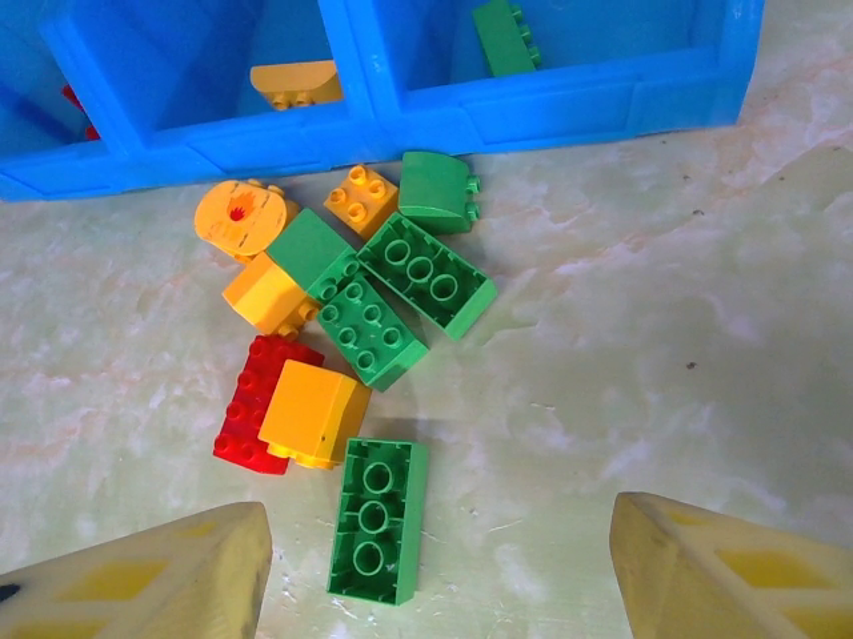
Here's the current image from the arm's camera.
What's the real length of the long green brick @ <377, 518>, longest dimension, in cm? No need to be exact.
6 cm.
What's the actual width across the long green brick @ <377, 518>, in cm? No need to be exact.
4 cm.
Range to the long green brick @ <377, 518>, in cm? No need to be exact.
22 cm.
